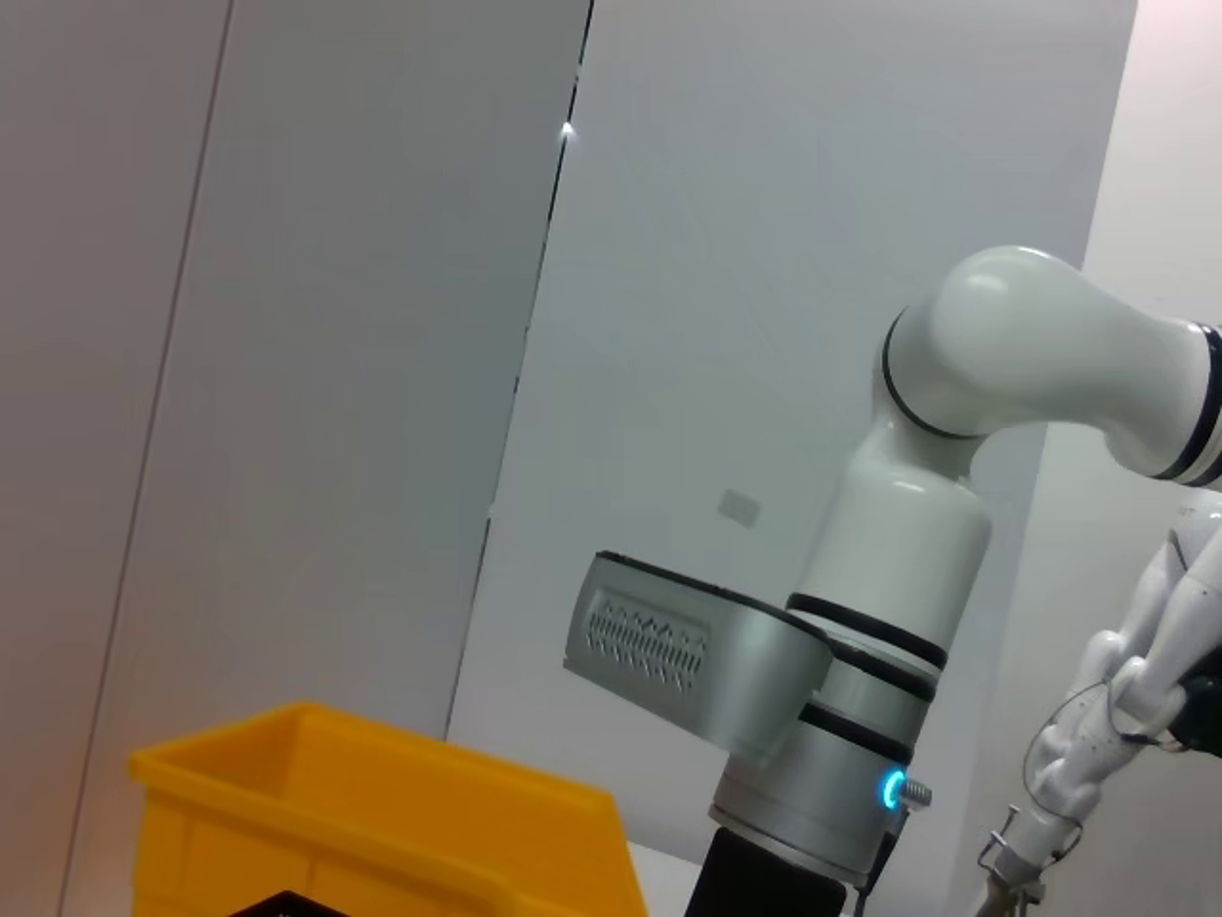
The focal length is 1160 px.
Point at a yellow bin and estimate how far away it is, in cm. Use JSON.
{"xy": [413, 816], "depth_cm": 60.6}
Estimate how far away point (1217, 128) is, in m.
2.306
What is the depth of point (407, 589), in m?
0.839
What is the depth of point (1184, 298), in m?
2.338
